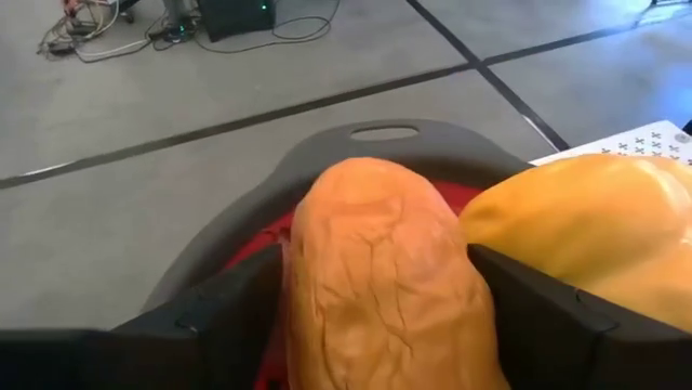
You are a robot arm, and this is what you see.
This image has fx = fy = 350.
Suppose the camera were aimed squarely at the orange fruit at <384, 282>. Which way, left or right, should it pan to center the yellow fruit at <596, 233>?

right

Which way, right or left in the camera's view, would the orange fruit at <384, 282> move if kicked on the side turned toward the yellow fruit at <596, 233>?

left

